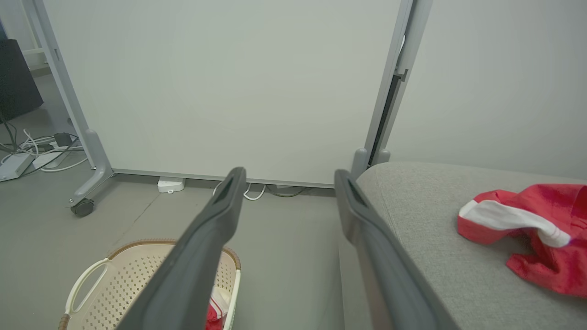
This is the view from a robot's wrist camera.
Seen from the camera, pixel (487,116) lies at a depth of 0.66 metres.
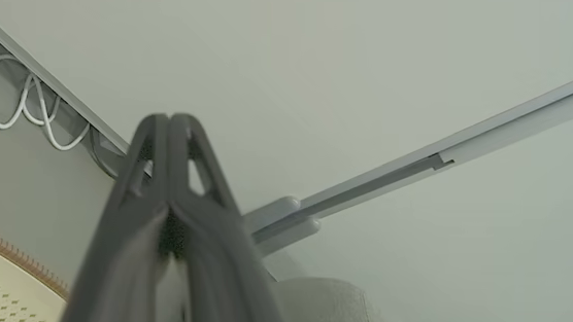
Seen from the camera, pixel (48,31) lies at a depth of 0.66 metres.
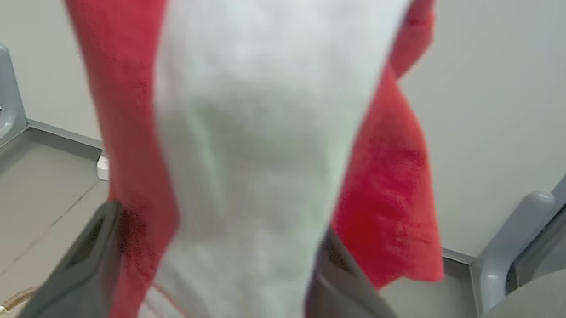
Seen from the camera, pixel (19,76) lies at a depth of 0.76 metres.
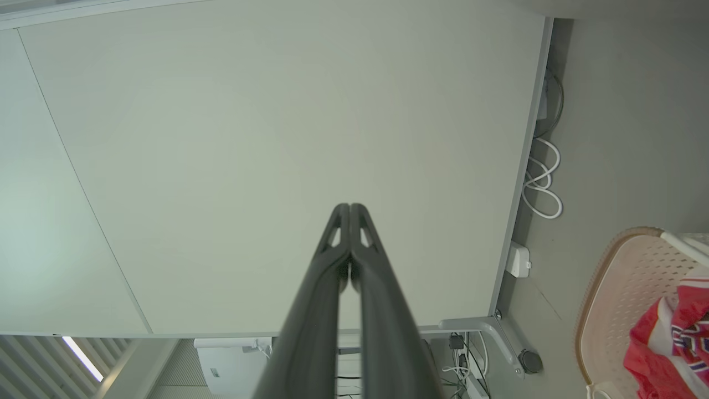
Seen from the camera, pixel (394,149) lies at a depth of 0.65 metres.
